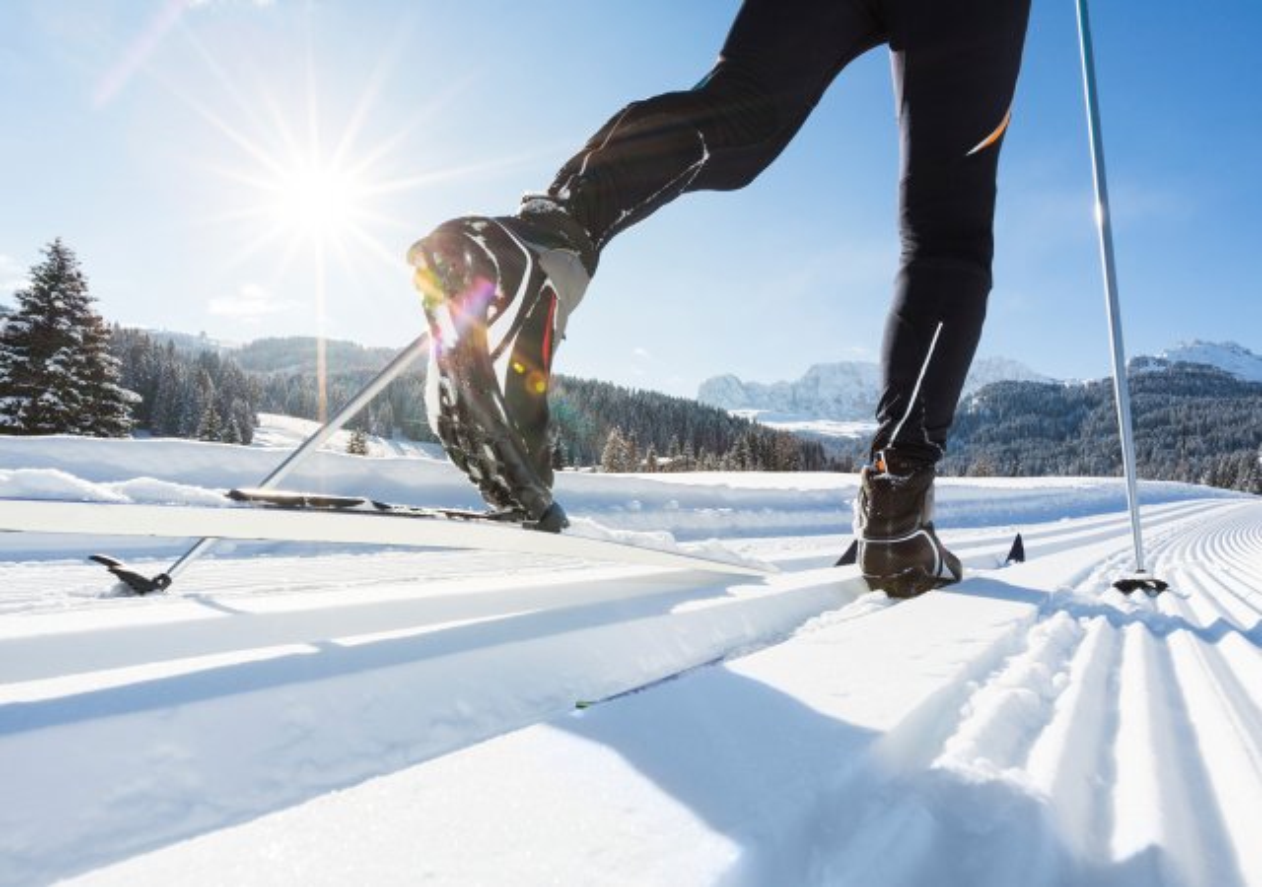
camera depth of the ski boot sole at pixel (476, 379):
0.694 m.
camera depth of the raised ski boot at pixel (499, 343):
0.705 m.
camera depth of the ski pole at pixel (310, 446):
0.940 m.
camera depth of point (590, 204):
0.767 m.
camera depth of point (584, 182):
0.767 m.
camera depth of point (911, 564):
0.953 m.
